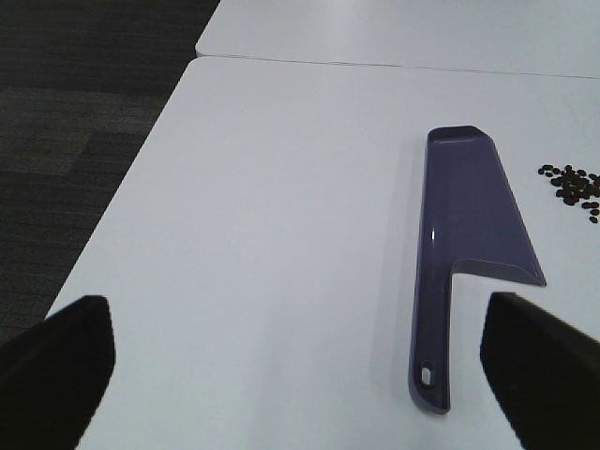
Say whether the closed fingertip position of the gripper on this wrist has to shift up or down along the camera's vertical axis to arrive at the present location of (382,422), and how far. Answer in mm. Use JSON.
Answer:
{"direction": "down", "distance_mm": 110}

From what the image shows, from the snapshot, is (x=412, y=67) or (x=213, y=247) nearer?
(x=213, y=247)

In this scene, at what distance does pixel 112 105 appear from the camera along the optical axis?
1.631 metres

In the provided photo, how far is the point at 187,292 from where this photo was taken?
1.212 feet

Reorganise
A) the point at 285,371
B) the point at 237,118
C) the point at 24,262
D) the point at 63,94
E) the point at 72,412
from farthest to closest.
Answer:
the point at 63,94
the point at 24,262
the point at 237,118
the point at 285,371
the point at 72,412

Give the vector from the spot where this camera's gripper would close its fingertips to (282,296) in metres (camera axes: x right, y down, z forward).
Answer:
(-0.012, 0.041, 0.242)

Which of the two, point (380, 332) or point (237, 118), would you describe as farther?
point (237, 118)

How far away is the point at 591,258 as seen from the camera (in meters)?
0.373

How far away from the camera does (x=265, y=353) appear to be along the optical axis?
1.096 feet

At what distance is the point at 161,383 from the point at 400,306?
0.183 metres

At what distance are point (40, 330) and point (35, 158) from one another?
1572mm

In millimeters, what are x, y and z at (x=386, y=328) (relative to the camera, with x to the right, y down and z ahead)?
(66, 92, 345)

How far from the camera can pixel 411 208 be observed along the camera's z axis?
41.7 centimetres

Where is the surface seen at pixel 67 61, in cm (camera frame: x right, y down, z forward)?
(-89.6, -55.5, 181.0)

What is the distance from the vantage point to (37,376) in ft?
0.286

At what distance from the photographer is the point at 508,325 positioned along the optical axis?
10.9 cm

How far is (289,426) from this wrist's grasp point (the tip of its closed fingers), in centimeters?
21.5

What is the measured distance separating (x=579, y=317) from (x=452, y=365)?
0.103 m

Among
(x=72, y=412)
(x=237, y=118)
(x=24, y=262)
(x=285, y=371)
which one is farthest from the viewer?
(x=24, y=262)

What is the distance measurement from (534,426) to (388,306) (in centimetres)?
26.0

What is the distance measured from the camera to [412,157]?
1.501 feet

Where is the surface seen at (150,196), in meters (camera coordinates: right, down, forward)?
(-0.137, -0.008, 0.430)

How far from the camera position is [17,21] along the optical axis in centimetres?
203.5

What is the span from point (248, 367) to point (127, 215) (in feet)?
0.595

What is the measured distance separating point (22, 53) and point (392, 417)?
2.084 metres

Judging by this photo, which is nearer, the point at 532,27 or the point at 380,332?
the point at 380,332

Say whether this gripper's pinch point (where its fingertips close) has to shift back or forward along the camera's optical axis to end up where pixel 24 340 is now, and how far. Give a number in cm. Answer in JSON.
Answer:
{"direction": "back", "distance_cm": 3.0}
